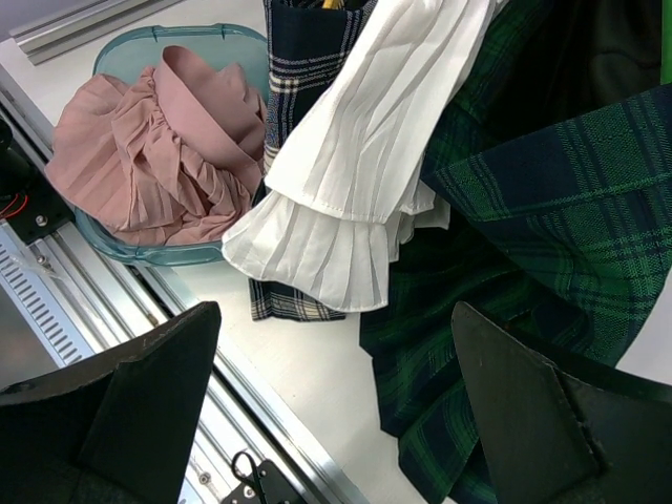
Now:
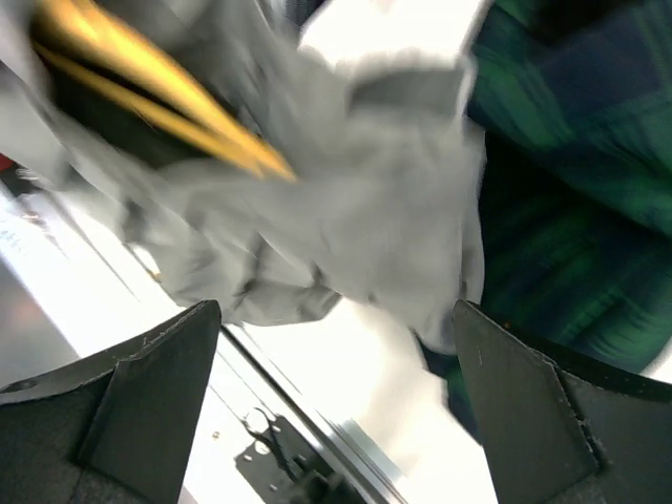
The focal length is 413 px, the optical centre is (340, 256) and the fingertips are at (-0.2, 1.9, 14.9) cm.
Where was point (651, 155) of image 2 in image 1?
[572, 243]
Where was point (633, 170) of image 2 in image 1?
[560, 255]
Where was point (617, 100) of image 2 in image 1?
[547, 196]
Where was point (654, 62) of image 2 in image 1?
[575, 170]
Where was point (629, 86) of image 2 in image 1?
[556, 186]
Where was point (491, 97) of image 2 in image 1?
[447, 173]
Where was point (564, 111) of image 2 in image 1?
[505, 195]
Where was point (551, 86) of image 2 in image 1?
[495, 175]
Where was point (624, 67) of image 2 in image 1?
[551, 172]
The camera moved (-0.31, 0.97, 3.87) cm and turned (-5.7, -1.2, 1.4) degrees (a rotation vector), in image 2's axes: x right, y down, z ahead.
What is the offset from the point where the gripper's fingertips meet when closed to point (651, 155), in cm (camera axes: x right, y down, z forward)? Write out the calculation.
Match in image 1: (572, 243)
Lens distortion: small
Corrected for the turn = (572, 243) rotated by (5.7, 1.2, -1.4) degrees = (585, 195)
Parallax in x = 585 - 651 = -66 px
Pixels from centre = 585 - 340 = 245 px
Depth = (focal length * move right - pixels from centre * move ahead) / parallax = (413 * (-0.31) - 245 * 3.87) / (-66) = (-128.03 - 948.15) / (-66) = -1076.18 / (-66) = 16.3 cm
Right of the camera ~ 12.5 cm
Down from the camera ~ -4.1 cm
Offset = (right, down, depth) - fingertips = (12.5, -4.1, 16.3) - (-0.2, 1.9, 14.9) = (12.7, -6.0, 1.4) cm
If I closed now, would that point be between the fingertips? no
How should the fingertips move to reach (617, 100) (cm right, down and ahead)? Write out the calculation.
Match in image 1: (547, 196)
Lens distortion: small
Corrected for the turn = (547, 196) rotated by (5.7, 1.2, -1.4) degrees = (560, 147)
Parallax in x = 560 - 617 = -57 px
Pixels from centre = 560 - 340 = 220 px
Depth = (focal length * move right - pixels from centre * move ahead) / parallax = (413 * (-0.31) - 220 * 3.87) / (-57) = (-128.03 - 851.4) / (-57) = -979.43 / (-57) = 17.2 cm
Right of the camera ~ 11.8 cm
Down from the camera ~ -6.6 cm
Offset = (right, down, depth) - fingertips = (11.8, -6.6, 17.2) - (-0.2, 1.9, 14.9) = (12.0, -8.5, 2.3) cm
If I closed now, would that point be between the fingertips? no
